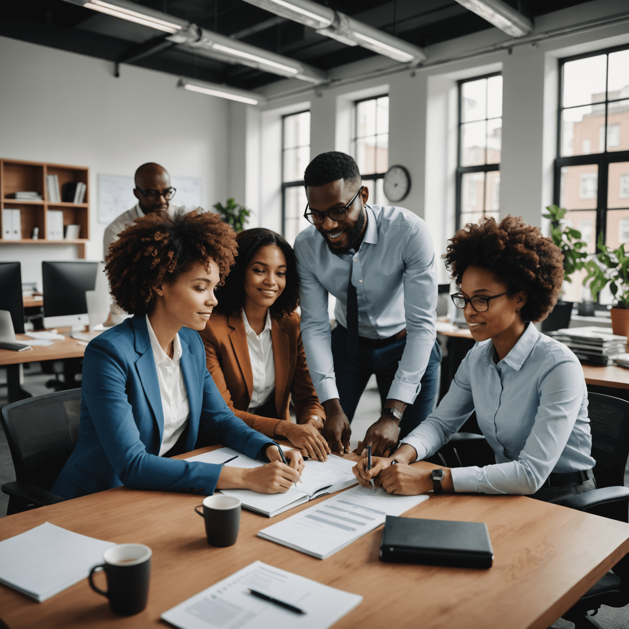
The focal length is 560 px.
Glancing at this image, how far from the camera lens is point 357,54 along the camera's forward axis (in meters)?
6.61

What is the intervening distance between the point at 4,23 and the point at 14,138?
1.15 metres

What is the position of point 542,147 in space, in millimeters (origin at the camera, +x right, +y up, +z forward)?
(2155, 1582, 5254)

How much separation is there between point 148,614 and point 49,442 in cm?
97

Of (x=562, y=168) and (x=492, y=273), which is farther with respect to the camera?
(x=562, y=168)

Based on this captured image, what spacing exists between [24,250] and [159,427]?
5714mm

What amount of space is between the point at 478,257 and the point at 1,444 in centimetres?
361

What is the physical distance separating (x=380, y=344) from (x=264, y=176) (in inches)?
254

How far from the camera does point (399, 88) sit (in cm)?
625

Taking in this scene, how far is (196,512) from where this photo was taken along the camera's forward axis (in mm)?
1126

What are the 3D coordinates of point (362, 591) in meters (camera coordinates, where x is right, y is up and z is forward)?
(0.08, -0.45, 0.89)

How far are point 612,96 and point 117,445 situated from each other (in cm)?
546

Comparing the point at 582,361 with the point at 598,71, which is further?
the point at 598,71

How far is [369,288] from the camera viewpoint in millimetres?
2051

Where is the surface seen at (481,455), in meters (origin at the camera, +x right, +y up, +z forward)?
(0.54, -0.45, 1.78)

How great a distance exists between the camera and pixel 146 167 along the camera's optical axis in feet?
12.2

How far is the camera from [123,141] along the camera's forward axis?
7.01 metres

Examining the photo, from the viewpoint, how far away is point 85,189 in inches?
260

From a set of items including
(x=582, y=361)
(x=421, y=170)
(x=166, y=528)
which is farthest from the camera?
(x=421, y=170)

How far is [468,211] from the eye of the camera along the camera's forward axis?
20.7ft

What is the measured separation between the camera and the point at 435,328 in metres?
1.92

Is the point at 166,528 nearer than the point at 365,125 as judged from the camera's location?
Yes

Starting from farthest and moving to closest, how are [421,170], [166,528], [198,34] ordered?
[421,170]
[198,34]
[166,528]
